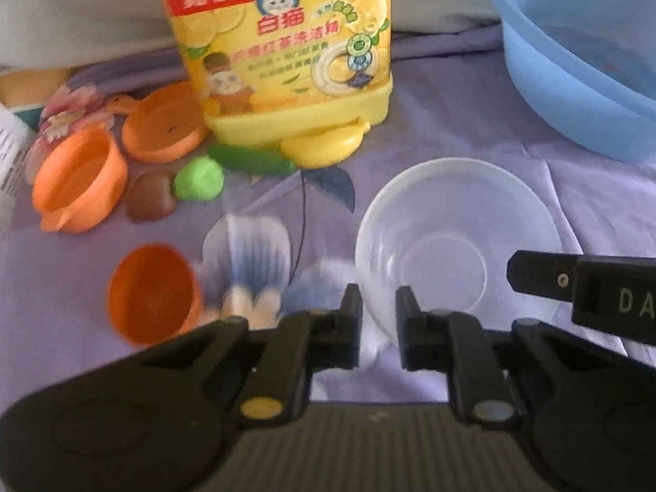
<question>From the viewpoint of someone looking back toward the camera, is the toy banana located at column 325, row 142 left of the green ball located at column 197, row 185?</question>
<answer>yes</answer>
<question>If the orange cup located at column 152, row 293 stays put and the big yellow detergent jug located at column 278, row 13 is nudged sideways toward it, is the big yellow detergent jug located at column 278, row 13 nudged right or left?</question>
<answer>left</answer>
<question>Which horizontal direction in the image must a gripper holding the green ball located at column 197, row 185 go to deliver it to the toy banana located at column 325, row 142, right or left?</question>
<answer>right</answer>
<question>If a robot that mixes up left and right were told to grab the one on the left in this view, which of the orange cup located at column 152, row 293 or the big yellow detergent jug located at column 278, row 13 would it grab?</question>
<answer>the big yellow detergent jug</answer>
